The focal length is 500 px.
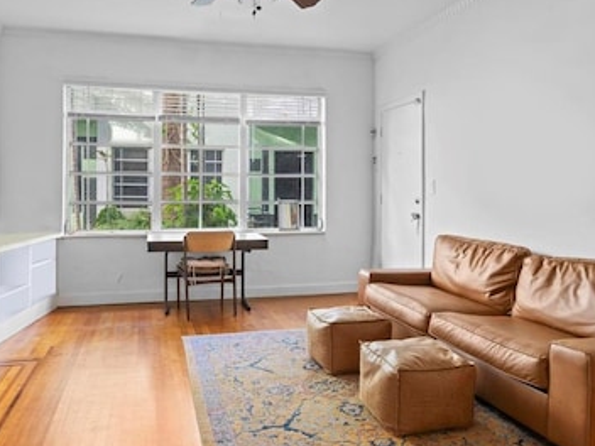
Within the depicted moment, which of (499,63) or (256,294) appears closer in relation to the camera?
(499,63)

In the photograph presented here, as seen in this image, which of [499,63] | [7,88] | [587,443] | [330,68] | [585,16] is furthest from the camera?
[330,68]

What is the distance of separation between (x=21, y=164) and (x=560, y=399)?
192 inches

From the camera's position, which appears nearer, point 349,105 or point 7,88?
point 7,88

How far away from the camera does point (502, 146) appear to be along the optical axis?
12.9 feet

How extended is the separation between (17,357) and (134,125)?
2705 millimetres

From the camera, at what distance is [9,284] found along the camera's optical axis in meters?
4.12

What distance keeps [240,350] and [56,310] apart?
231 centimetres

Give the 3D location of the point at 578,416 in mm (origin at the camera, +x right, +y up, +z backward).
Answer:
(1156, -797, -2203)

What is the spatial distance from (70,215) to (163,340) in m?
2.02

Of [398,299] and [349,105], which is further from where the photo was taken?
[349,105]

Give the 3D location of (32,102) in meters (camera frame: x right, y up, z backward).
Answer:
(-2.70, 1.23, -4.83)

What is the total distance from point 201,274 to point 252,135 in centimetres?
179

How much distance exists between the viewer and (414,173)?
5.12 metres

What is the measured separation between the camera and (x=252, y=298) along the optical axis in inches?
219

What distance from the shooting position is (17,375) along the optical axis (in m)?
3.12

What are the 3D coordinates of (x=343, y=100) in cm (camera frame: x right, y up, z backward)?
(53, 145, -588)

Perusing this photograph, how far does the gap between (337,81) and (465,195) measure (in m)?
2.26

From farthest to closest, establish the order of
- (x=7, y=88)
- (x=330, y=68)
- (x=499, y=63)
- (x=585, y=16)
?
(x=330, y=68)
(x=7, y=88)
(x=499, y=63)
(x=585, y=16)

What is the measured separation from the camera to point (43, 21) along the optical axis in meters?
4.53

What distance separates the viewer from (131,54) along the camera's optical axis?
16.8 feet

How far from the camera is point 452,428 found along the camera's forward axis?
2.54 m

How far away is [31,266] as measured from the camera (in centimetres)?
421
